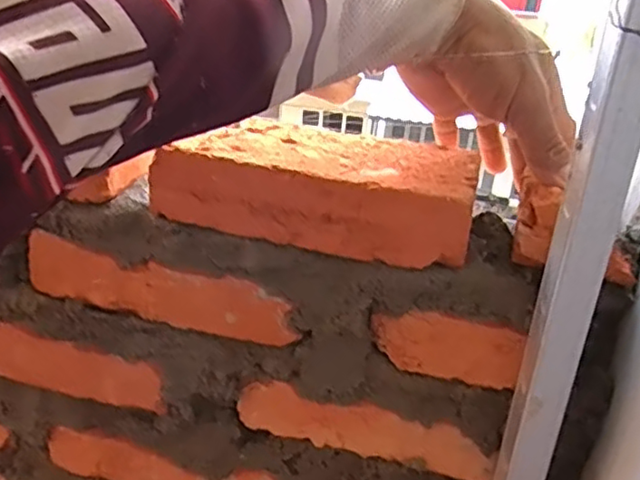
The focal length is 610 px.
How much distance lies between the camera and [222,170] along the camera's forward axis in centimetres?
35.3

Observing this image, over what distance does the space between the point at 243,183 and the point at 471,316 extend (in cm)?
15.0

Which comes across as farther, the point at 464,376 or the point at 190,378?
the point at 190,378

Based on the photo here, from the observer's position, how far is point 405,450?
1.288 feet

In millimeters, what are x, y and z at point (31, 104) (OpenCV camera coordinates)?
(-86, -40, 183)

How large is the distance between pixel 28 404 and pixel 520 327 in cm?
36.1

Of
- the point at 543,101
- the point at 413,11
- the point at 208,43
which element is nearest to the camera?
the point at 208,43

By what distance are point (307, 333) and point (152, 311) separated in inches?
4.22

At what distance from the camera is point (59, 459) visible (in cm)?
47.5

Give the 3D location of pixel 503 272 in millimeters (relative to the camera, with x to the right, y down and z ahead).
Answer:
(102, 18, 340)

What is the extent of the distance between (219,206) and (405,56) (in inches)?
5.43

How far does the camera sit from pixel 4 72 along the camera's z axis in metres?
0.173

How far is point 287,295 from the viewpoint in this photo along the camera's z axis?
37.2cm

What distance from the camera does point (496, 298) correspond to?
0.340 m

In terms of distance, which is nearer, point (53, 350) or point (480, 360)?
point (480, 360)

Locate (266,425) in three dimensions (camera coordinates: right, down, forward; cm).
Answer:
(-3.6, 12.5, 41.5)

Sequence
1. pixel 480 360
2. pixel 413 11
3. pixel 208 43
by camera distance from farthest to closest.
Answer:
pixel 480 360 → pixel 413 11 → pixel 208 43

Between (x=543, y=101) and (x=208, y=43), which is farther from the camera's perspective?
(x=543, y=101)

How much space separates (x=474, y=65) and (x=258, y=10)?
12.0 cm

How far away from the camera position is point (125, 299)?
407 millimetres

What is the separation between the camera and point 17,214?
0.196m

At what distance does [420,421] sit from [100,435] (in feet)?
0.790

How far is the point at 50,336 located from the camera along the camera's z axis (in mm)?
429
